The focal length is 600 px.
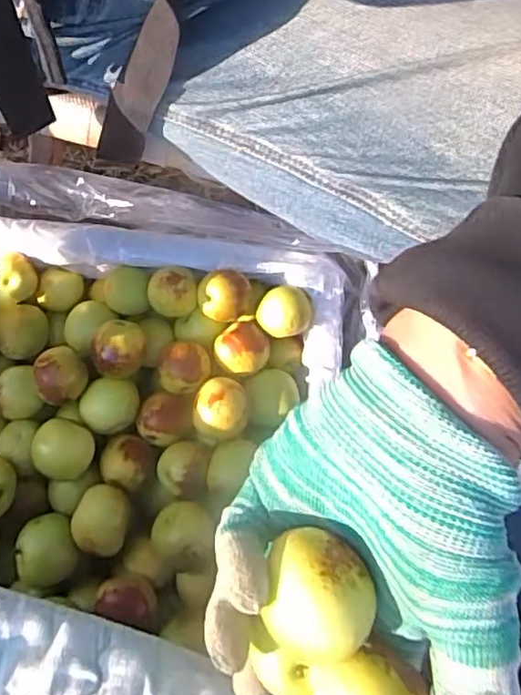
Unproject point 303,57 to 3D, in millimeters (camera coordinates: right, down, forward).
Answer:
(22, -148, 282)

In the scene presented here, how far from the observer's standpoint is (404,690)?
229 millimetres

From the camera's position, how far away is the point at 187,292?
422mm

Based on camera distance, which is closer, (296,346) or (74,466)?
(74,466)

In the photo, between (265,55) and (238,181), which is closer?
(265,55)

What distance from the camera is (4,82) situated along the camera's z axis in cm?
29.8

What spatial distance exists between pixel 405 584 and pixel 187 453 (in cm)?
21.8

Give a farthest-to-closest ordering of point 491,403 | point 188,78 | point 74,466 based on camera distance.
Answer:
point 74,466
point 188,78
point 491,403

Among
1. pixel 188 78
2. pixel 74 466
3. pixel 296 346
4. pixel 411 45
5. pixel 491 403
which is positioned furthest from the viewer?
pixel 296 346

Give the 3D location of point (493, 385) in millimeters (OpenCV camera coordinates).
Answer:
(70, 7, 206)

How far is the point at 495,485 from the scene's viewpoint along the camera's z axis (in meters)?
0.203

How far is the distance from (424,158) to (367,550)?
16.9 cm

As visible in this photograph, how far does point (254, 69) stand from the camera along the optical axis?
29.0cm

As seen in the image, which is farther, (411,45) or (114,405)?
(114,405)

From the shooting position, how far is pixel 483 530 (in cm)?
20.3

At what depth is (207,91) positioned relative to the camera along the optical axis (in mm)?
302

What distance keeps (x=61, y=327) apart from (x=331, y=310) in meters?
0.201

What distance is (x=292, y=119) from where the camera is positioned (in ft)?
0.975

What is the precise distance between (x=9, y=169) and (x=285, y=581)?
36.5 cm

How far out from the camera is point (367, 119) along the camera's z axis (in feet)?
0.935

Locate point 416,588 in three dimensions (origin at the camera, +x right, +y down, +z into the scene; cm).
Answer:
(4.4, 6.7, 21.1)

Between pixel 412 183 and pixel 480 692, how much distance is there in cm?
18.9

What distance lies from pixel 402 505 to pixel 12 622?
19.0 centimetres
